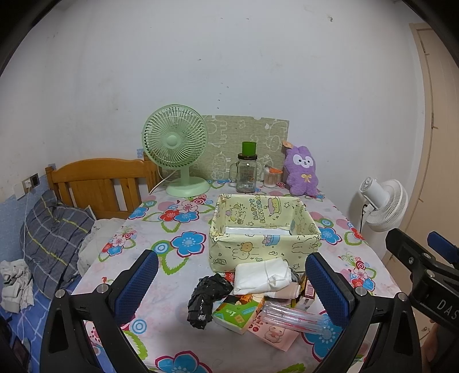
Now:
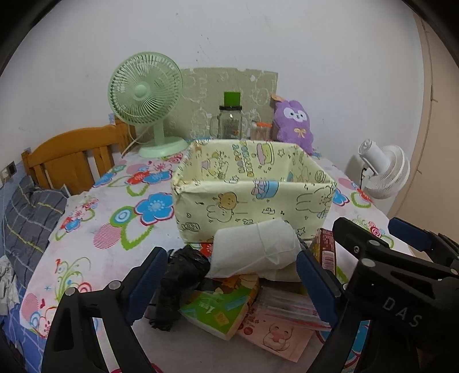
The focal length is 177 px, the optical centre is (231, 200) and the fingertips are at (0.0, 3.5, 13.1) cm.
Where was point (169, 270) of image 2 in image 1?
[206, 290]
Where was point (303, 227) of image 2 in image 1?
[298, 263]
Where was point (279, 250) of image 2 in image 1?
[277, 279]
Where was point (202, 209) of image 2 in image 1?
[229, 251]
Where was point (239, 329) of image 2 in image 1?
[249, 328]
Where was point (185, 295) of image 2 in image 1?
[215, 305]
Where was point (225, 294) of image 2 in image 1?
[242, 305]
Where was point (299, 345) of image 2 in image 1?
[288, 340]
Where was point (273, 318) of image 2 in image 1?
[272, 322]
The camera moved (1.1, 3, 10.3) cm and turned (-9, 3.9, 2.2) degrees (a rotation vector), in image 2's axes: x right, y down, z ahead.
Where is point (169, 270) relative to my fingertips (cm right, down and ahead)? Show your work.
Match in image 1: (206, 290)
Lens distortion: too large to triangulate
Estimated depth: about 15.3 cm
Right of the camera: about -6.0 cm
Down from the camera: about 6.8 cm
Offset = (right, down, depth) - fingertips = (-6.0, 6.8, 15.3) - (0.0, 3.5, 13.1) = (-6.0, 3.3, 2.2) cm
If I closed now, would that point be between the fingertips? no
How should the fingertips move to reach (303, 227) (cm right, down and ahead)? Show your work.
Match in image 1: (298, 263)
Lens distortion: too large to triangulate
Estimated depth: about 23.2 cm
Right of the camera: about 10.1 cm
Down from the camera: about 3.8 cm
Offset = (right, down, depth) - fingertips = (10.1, 3.8, 23.2) - (0.0, 3.5, 13.1) = (10.1, 0.3, 10.1) cm
If I closed now, would that point be between the fingertips? no
